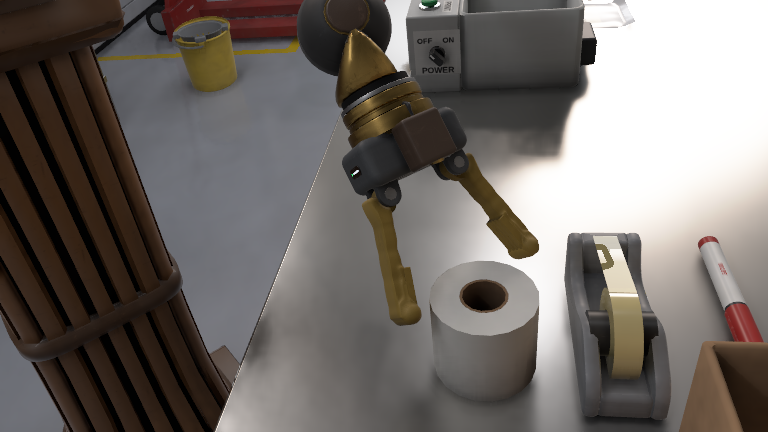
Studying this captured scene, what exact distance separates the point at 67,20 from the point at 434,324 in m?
0.590

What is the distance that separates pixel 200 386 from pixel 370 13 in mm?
879

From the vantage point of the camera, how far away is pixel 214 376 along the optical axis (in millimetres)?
1189

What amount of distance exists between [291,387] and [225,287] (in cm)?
155.9

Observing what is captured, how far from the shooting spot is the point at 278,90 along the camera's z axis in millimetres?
3173

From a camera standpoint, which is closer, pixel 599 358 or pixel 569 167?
pixel 599 358

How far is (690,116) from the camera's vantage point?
0.798 metres

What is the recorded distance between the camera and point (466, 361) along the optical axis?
1.535ft

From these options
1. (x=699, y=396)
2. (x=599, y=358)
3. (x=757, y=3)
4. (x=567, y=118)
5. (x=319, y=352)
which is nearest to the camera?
(x=699, y=396)

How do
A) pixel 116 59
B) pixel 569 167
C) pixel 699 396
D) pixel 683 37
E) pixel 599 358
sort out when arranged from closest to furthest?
pixel 699 396, pixel 599 358, pixel 569 167, pixel 683 37, pixel 116 59

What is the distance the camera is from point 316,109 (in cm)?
296.3

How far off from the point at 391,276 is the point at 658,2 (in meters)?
0.903

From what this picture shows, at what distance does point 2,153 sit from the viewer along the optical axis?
0.804 metres

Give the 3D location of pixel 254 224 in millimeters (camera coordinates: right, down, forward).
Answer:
(-451, 30, 2276)

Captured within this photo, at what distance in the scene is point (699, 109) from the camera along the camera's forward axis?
81.0cm

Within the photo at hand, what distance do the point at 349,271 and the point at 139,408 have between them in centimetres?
68.7

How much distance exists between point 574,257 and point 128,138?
8.947 feet

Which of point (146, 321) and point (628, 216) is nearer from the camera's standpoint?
point (628, 216)

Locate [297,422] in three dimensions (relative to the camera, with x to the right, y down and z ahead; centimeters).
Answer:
(-6.5, 15.4, 48.9)

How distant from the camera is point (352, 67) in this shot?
46.5 cm

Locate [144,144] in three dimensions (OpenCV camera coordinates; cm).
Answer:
(-104.4, -31.2, 285.0)

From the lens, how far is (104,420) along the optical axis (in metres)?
1.067

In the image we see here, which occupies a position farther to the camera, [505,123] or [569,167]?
[505,123]
